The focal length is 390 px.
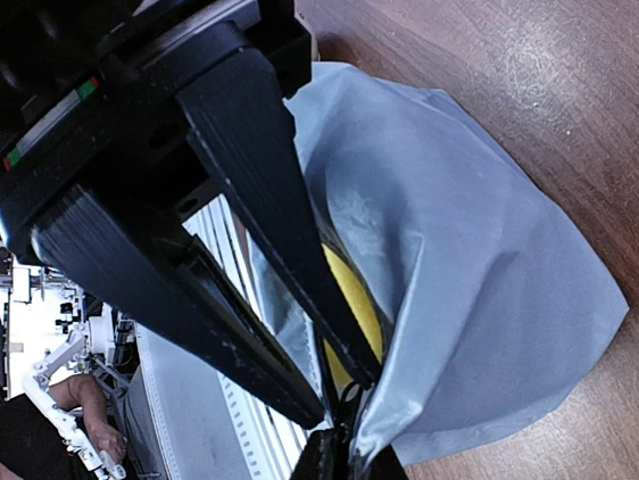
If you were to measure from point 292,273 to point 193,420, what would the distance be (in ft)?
1.707

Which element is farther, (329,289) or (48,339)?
(48,339)

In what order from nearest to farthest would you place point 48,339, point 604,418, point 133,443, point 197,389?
1. point 604,418
2. point 197,389
3. point 133,443
4. point 48,339

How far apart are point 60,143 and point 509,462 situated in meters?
0.215

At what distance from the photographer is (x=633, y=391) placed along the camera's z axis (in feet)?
0.367

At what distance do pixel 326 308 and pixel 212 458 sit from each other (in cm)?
48.2

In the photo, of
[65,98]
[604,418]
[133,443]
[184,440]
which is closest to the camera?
[65,98]

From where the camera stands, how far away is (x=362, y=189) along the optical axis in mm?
105

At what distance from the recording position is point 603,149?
129mm

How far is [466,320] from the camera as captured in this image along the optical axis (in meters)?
0.078

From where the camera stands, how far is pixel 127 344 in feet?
3.136

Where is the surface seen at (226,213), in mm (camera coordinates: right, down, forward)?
(-101, -29, 414)

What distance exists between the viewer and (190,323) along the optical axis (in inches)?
2.98

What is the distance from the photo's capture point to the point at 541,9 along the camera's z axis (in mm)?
147

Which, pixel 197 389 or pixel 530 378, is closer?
pixel 530 378

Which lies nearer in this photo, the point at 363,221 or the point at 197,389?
the point at 363,221

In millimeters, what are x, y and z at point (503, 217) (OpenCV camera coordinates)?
(48, -6, 94)

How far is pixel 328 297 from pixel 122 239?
0.143 ft

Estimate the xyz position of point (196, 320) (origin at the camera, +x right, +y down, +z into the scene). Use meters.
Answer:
(-0.026, 0.016, 0.076)

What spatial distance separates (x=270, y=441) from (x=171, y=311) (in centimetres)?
30.9

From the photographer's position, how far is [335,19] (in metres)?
0.278

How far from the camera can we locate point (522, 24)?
6.14 inches

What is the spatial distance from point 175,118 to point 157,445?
87.8 centimetres
